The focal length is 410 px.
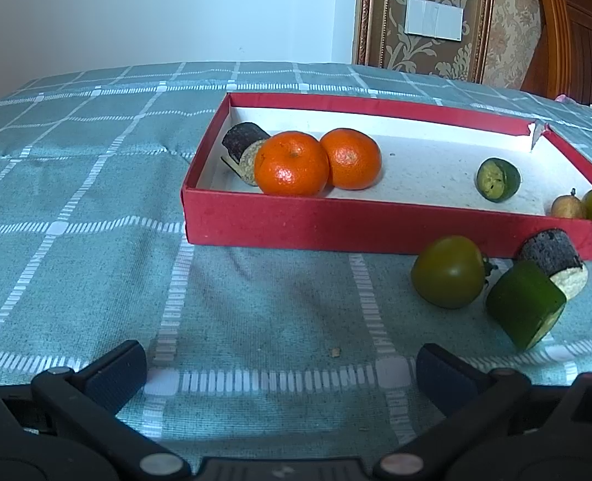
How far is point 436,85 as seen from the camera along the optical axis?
58.7cm

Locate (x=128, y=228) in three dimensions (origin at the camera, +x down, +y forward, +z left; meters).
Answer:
(-0.007, 0.219, 0.095)

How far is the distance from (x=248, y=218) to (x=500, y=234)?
133 mm

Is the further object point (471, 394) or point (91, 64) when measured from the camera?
point (91, 64)

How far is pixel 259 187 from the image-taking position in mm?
234

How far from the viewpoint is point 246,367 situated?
151mm

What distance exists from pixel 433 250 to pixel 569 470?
0.135 metres

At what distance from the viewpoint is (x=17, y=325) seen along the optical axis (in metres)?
0.153

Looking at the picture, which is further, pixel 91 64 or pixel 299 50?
pixel 299 50

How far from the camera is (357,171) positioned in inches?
9.81

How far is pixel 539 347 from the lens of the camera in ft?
0.539

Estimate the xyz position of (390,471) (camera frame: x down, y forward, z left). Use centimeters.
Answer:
(3.9, 6.0, -1.6)

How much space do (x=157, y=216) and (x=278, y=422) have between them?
148 mm

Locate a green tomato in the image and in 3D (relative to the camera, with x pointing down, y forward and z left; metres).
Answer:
(448,272), at (0.014, 0.173, -0.067)

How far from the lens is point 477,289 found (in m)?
0.175

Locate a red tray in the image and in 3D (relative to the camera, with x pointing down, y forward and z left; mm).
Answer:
(349, 229), at (-5, 203, -26)

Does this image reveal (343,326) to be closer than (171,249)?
Yes

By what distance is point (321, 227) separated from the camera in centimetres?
20.2

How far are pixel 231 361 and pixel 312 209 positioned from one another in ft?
0.267
